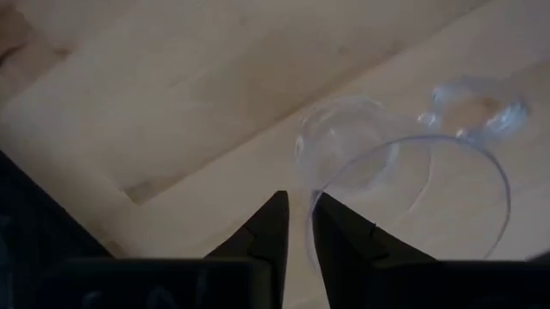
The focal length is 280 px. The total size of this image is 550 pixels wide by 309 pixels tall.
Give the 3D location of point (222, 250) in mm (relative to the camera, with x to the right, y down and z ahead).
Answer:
(-12, 21, 62)

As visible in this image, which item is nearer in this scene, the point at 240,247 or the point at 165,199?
the point at 240,247

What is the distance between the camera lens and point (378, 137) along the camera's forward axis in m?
0.177

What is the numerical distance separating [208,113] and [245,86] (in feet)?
0.091

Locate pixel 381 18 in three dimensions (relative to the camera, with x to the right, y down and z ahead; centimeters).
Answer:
(5.7, -7.3, 15.1)

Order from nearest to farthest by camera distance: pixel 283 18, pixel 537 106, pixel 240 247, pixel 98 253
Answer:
1. pixel 240 247
2. pixel 283 18
3. pixel 537 106
4. pixel 98 253

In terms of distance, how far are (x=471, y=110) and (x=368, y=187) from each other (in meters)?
0.079

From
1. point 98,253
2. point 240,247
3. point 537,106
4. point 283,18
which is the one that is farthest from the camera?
point 98,253

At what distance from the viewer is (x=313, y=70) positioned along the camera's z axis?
160 millimetres

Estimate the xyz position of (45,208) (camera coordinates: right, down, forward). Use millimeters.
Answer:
(-147, 35, 178)

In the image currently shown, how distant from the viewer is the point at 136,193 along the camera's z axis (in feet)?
0.610

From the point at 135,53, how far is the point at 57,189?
0.349 ft

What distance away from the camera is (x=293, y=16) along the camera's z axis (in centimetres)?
15.0

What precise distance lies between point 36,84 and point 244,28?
12.1 cm

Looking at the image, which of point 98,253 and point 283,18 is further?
point 98,253

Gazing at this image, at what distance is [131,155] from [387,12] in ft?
0.561

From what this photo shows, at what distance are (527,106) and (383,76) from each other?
0.096 meters

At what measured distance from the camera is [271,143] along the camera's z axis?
17.6 centimetres

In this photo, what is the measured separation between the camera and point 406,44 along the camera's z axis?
15.7 cm

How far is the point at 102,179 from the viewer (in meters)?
0.181

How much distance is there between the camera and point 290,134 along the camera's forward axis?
0.175 meters

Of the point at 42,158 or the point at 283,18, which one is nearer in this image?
the point at 283,18

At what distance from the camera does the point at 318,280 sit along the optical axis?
0.731 feet
